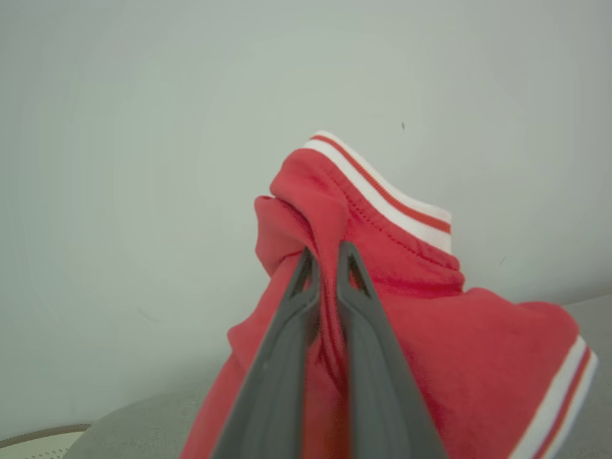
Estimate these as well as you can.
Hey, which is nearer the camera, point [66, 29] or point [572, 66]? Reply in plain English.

Between point [66, 29] and point [572, 66], the lens is nearest to point [66, 29].

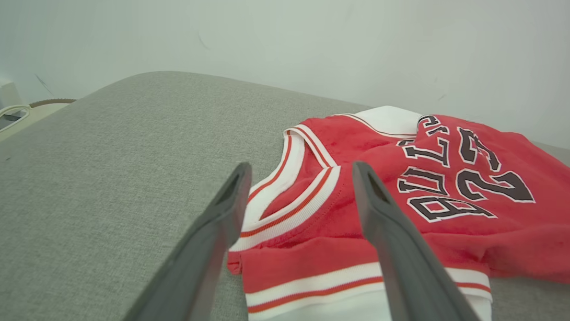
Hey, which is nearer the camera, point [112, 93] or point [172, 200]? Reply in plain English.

Between point [112, 93] and point [172, 200], the lens is nearest to point [172, 200].

